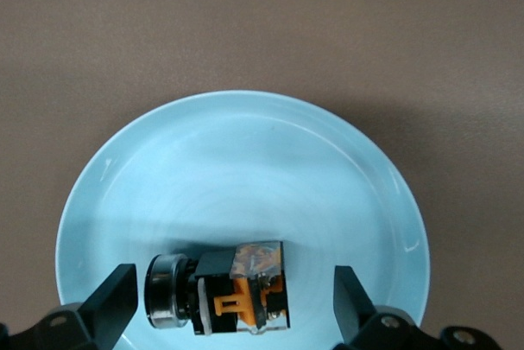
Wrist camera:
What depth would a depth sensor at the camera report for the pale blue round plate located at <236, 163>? 17.2 cm
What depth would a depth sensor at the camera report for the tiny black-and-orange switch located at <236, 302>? 15.2 cm
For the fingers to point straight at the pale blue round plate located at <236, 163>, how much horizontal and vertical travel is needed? 0.0 cm right, then 5.8 cm up
